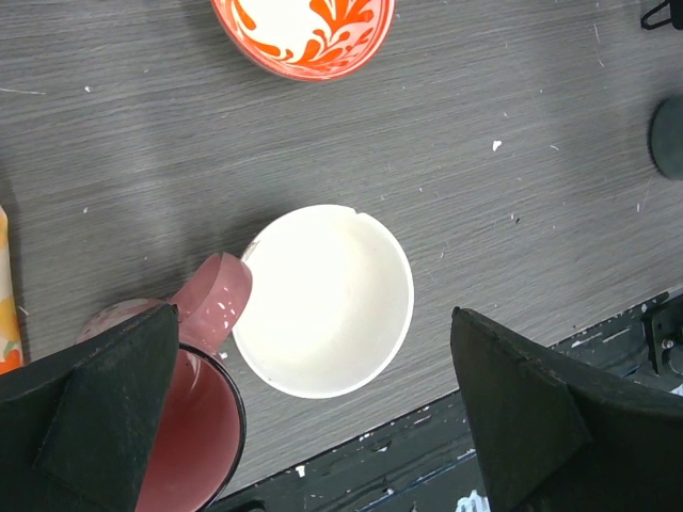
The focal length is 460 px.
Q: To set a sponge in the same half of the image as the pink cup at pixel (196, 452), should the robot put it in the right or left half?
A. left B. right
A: A. left
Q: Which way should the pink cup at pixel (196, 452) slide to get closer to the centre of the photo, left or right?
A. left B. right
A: B. right
